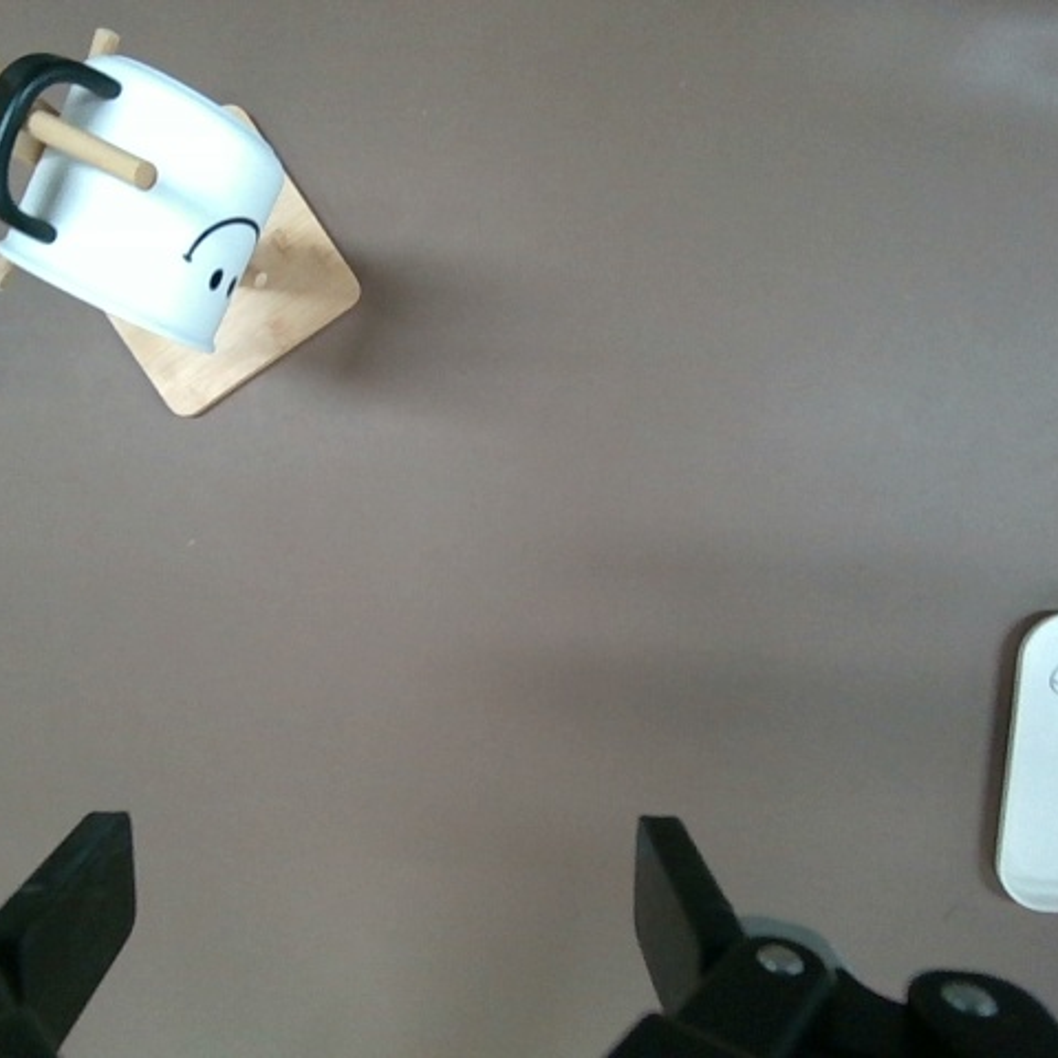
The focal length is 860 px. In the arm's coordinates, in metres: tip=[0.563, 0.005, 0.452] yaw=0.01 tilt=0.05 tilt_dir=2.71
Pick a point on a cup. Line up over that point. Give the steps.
Cup: at (159, 254)
Going straight down, the gripper lands at: (451, 581)
Offset right in the picture ~ -0.100 m
Offset up in the picture ~ 0.161 m
Picture right, in the arm's axes = (cos(yaw), sin(yaw)) = (cos(0.01), sin(0.01)) = (1.000, 0.010)
Picture up, in the arm's axes = (-sin(yaw), cos(yaw)) = (-0.010, 1.000)
Move = offset right * picture right + offset up * picture up = -0.100 * (1.000, 0.010) + 0.161 * (-0.010, 1.000) = (-0.102, 0.160) m
Target = tip + move = (0.563, 0.005) + (-0.102, 0.160) = (0.461, 0.165) m
Distance to move = sqrt((-0.102)**2 + 0.160**2) = 0.190 m
Lined up before moving (within 0.02 m)? 0.190 >= 0.02, so no
